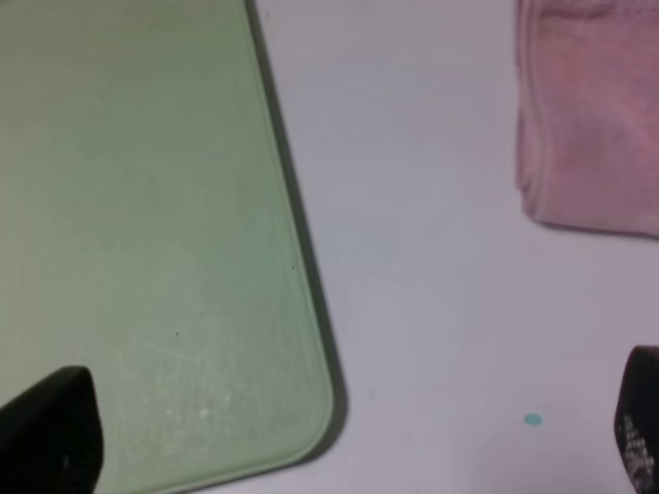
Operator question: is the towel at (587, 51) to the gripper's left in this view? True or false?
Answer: false
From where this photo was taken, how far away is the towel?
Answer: 37.9 centimeters
